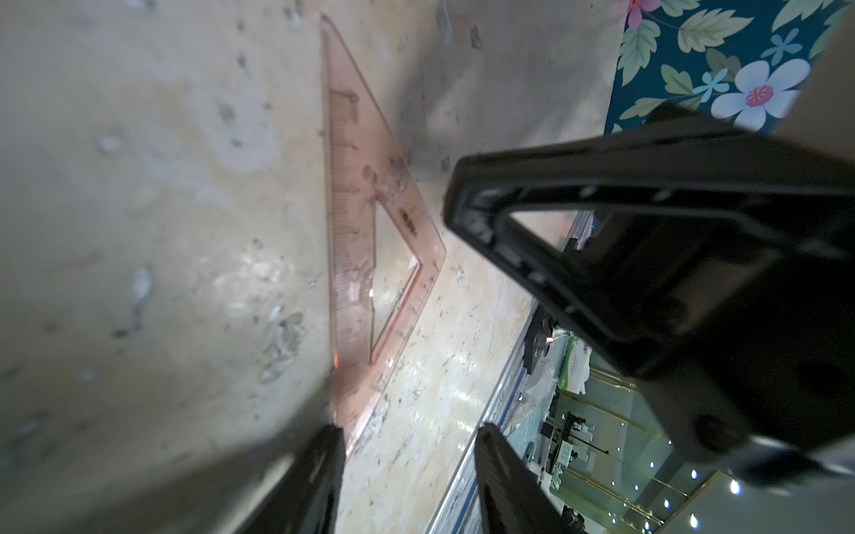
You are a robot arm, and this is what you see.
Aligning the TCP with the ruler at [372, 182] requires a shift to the left.
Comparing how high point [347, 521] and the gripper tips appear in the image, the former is lower.
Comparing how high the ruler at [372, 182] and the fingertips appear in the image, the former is higher.
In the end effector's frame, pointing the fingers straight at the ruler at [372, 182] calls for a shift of 0.4 inches to the left and 2.8 inches up.
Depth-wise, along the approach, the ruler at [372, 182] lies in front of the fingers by 0.6 inches.
